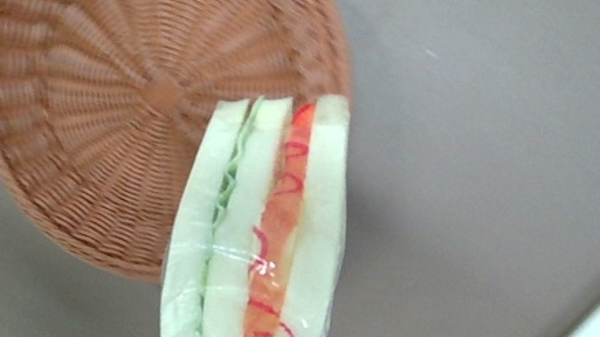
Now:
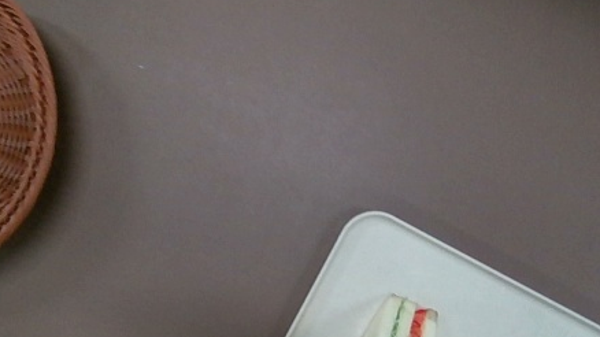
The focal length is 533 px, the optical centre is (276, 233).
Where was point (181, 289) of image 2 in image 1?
[427, 308]
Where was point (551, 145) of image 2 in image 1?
out of view
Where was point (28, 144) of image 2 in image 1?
hidden
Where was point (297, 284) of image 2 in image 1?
[556, 322]
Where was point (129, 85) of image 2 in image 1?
[412, 76]
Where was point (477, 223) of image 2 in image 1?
out of view
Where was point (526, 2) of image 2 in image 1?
out of view
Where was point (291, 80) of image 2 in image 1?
out of view
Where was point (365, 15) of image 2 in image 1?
out of view
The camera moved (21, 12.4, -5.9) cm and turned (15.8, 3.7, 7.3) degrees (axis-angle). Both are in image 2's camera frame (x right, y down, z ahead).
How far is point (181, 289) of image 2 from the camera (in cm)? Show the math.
Same point in image 1: (427, 308)
Lens distortion: small
With the camera's turn undone = (427, 308) rotated by (-15.8, -3.7, -7.3) degrees = (419, 445)
Disparity in x = 419 - 181 = 238 px
Pixels from centre = 419 - 276 = 143 px
Depth = (focal length × move right - pixels from centre × move ahead) / disparity = (533 × 21 - 143 × (-5.9)) / 238 = (11193 - (-843.7)) / 238 = 12036.7 / 238 = 50.6 cm
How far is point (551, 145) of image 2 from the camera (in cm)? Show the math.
Same point in image 1: out of view, so can't triangulate
Estimated depth ≈ 48.7 cm
